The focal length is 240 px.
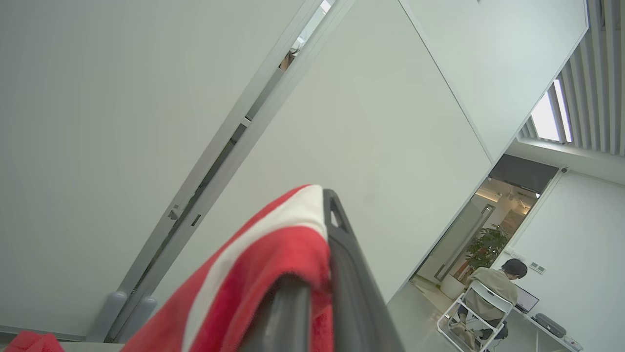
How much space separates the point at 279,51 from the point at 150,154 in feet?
1.180

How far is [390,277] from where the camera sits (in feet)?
3.492

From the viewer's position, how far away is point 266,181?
640mm

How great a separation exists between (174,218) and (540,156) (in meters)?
4.207

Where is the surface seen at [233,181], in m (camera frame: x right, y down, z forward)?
(-0.199, 0.016, 0.602)

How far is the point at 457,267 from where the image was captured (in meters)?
4.215

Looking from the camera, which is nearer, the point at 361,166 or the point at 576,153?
the point at 361,166

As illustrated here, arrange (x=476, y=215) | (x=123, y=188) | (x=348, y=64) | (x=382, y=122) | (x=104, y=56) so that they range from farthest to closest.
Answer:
1. (x=476, y=215)
2. (x=382, y=122)
3. (x=348, y=64)
4. (x=123, y=188)
5. (x=104, y=56)

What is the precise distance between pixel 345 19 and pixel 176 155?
51.3 cm

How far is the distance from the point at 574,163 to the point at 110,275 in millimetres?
4216

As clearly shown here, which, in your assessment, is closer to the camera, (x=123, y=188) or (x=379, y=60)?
(x=123, y=188)

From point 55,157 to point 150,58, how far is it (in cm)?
26.0

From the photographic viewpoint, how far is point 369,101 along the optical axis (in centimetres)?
68.9

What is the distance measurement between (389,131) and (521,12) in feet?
2.348

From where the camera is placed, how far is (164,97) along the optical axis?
475 mm

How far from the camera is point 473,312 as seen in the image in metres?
2.481

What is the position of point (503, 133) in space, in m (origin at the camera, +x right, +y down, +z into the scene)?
(0.869, -0.190, 1.066)

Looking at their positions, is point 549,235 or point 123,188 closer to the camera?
point 123,188

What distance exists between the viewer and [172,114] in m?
0.493

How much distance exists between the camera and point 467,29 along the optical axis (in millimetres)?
760

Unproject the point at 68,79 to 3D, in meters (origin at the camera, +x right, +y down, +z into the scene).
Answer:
(-0.429, -0.169, 0.399)

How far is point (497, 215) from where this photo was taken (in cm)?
390.4

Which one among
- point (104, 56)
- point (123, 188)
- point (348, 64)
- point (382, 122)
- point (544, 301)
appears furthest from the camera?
point (544, 301)
